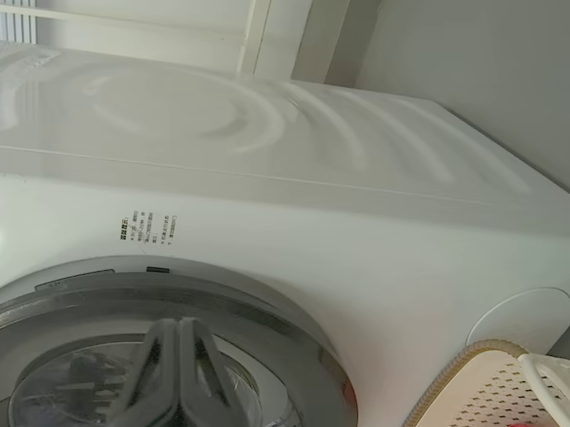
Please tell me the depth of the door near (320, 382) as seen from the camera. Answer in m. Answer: 0.458
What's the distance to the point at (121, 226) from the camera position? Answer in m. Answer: 0.377
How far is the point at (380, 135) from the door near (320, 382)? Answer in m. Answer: 0.289
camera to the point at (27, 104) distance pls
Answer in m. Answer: 0.460
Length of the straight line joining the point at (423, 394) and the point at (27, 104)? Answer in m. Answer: 0.531
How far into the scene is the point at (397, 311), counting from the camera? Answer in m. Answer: 0.488
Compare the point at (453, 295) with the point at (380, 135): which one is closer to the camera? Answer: point at (453, 295)
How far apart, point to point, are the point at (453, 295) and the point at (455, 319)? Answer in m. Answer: 0.032
